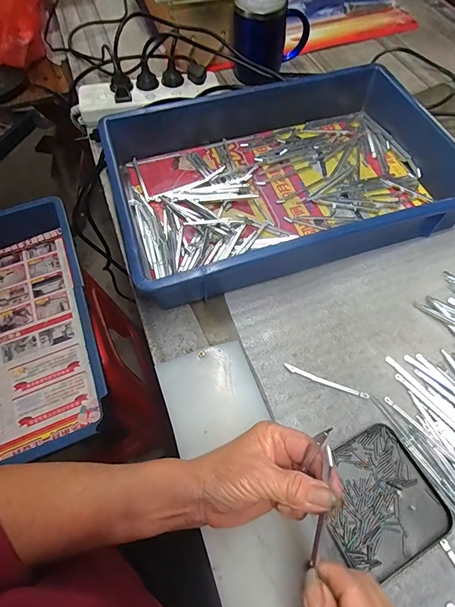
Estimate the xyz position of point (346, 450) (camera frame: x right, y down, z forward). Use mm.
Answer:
(114, 140, 338)

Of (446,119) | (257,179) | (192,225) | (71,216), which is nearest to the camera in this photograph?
(192,225)

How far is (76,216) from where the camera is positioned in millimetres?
1187

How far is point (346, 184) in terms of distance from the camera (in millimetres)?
491

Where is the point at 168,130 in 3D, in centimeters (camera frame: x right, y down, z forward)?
(-8.4, -24.5, 50.3)

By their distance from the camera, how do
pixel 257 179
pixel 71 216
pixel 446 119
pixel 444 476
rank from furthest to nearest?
pixel 71 216
pixel 446 119
pixel 257 179
pixel 444 476

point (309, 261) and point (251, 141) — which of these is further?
point (251, 141)

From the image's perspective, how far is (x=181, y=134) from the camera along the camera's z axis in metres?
0.516

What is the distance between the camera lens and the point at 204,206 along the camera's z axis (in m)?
0.478

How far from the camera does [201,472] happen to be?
257mm

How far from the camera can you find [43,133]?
145.2 centimetres

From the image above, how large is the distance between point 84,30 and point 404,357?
77.5cm

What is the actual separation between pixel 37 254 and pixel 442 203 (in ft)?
2.084

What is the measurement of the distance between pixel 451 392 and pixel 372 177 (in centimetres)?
30.4

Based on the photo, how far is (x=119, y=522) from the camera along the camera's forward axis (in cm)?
26.9

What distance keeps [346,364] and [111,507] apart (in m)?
0.257

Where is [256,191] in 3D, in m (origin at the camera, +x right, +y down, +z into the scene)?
(0.041, -0.156, 0.492)

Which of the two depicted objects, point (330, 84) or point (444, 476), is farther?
point (330, 84)

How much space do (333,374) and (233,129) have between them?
0.393 metres

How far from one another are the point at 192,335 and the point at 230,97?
13.41 inches

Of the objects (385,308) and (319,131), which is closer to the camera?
(385,308)

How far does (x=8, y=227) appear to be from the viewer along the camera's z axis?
24.74 inches

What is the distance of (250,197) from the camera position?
0.486 m
